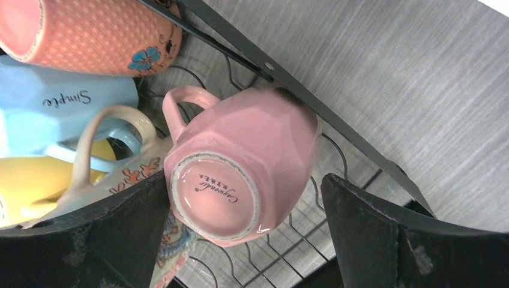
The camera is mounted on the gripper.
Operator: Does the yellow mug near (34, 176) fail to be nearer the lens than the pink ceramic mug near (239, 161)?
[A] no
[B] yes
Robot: B
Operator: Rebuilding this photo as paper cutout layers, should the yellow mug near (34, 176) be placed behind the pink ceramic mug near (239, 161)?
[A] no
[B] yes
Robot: B
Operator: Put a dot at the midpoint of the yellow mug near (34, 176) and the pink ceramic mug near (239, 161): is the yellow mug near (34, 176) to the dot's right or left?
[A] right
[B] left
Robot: B
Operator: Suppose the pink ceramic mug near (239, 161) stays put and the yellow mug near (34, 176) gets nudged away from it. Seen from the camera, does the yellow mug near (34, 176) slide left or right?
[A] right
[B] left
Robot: B
